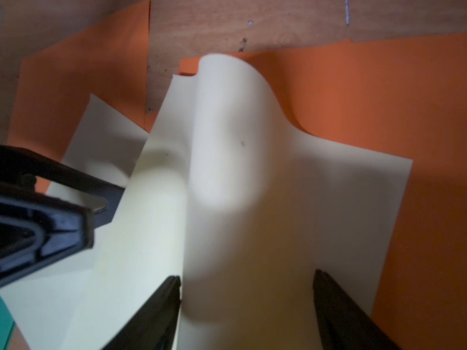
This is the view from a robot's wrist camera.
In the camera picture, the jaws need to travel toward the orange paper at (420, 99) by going up.
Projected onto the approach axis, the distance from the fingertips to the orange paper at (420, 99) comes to 3.8 cm.
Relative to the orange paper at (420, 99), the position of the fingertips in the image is lower.
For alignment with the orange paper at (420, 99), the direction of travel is right.
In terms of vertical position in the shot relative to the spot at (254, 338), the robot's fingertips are further up.
